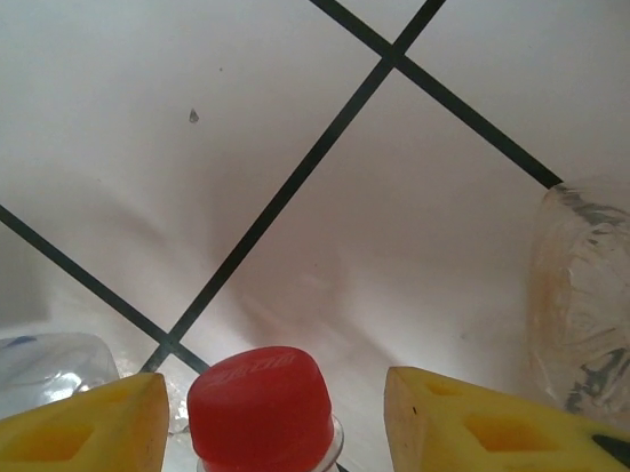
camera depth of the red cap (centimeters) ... 8.5
